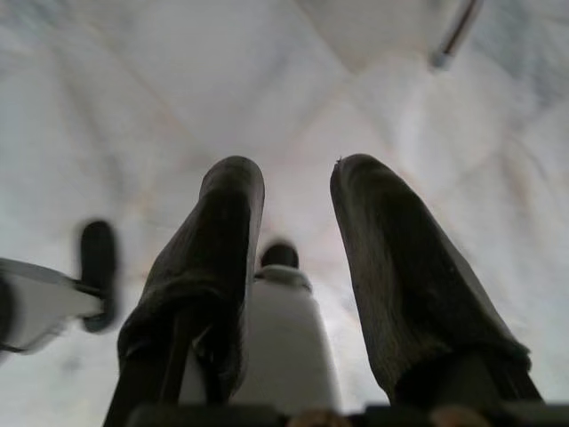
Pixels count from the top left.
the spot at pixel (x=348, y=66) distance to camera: 65.6 cm
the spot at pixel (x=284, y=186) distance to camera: 65.5 cm
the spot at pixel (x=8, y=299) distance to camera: 37.2 cm
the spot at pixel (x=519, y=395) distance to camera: 7.7 cm
